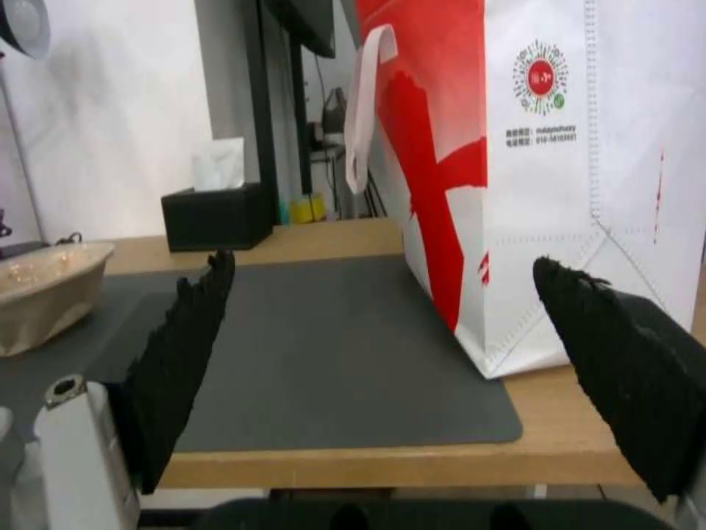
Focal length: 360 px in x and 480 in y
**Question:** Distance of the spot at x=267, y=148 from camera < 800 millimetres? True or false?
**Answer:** False.

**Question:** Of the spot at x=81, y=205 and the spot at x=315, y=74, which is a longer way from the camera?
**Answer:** The spot at x=315, y=74.

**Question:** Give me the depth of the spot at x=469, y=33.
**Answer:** 292 millimetres.

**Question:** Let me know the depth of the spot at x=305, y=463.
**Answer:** 290 millimetres.

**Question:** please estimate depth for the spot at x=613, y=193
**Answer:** 301 millimetres.

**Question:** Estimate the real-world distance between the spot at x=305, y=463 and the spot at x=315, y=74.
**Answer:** 2801 millimetres.

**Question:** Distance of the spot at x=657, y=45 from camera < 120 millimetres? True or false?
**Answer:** False.

